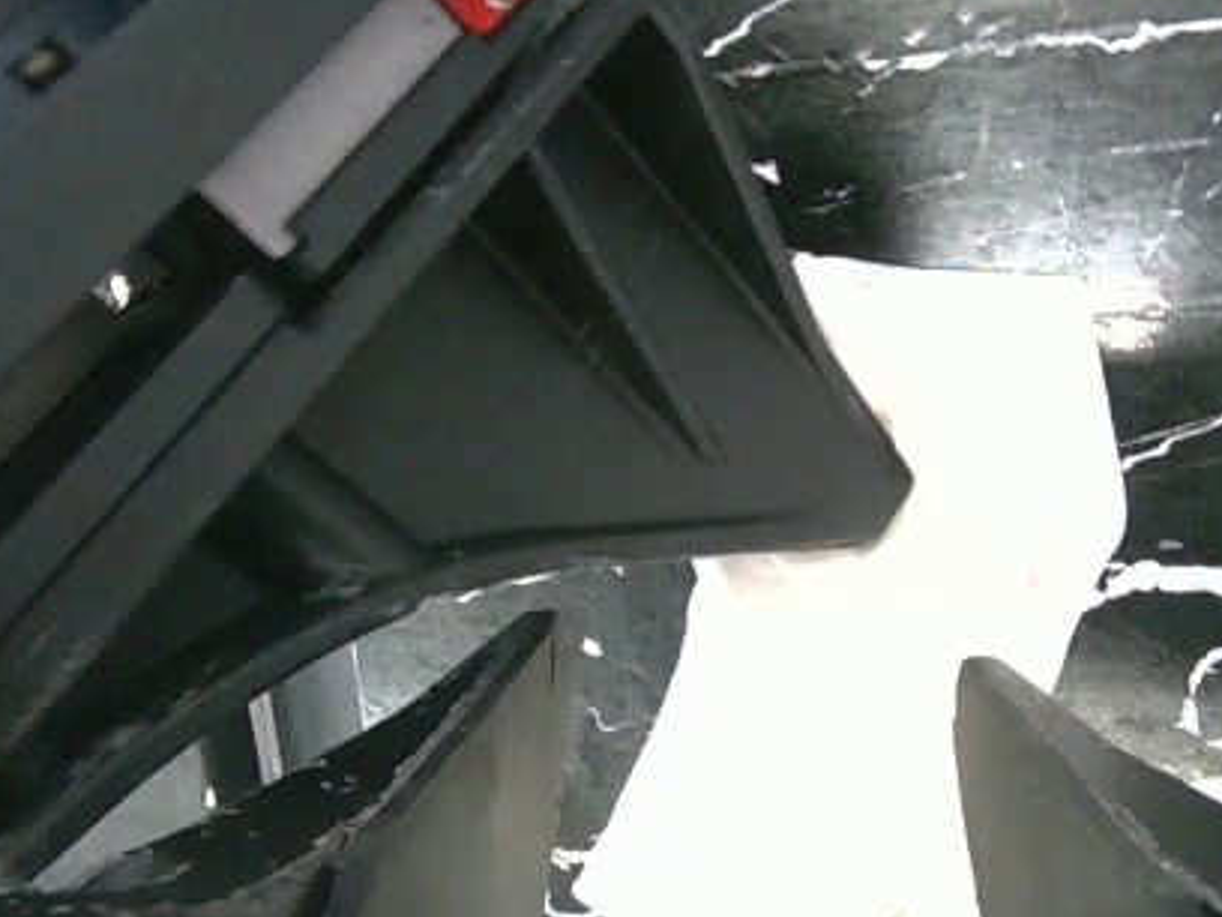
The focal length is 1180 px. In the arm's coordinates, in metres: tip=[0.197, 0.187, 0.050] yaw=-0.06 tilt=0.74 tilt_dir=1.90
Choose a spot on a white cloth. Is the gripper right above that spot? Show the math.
White cloth: at (783, 837)
Where the gripper would land: (842, 597)
Offset right in the image ≈ -0.009 m
Offset up in the image ≈ -0.043 m
Image right, in the arm's axes = (cos(yaw), sin(yaw)) = (cos(-0.06), sin(-0.06)) = (0.998, -0.060)
Image up, in the arm's axes = (-sin(yaw), cos(yaw)) = (0.060, 0.998)
Move = offset right × image right + offset up × image up = -0.009 × (0.998, -0.060) + (-0.043) × (0.060, 0.998) = (-0.012, -0.042) m
Goal = tip + move = (0.197, 0.187) + (-0.012, -0.042) = (0.185, 0.145) m
Length of the move = √((-0.012)² + (-0.042)²) = 0.044 m
Lined up (within 0.02 m)? 0.044 ≥ 0.02, so no
